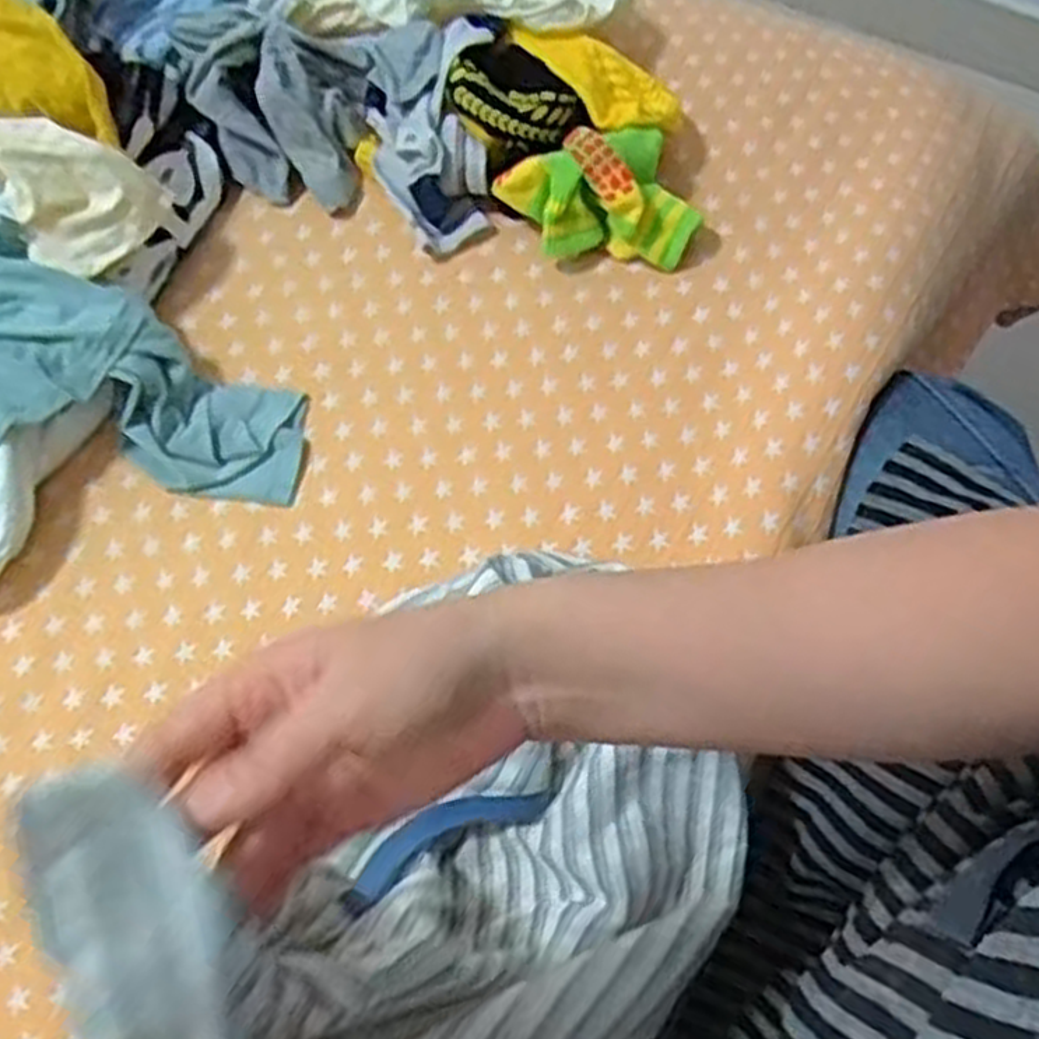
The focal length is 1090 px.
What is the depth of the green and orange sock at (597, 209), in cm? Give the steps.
Edges: (497, 201), (686, 201)
Actual size ≈ 13.0 cm
Apparent size = 686 − 497 = 189 px
Distance = focal length × actual size / apparent size = 1090 × 13.0 / 189 = 75.0 cm
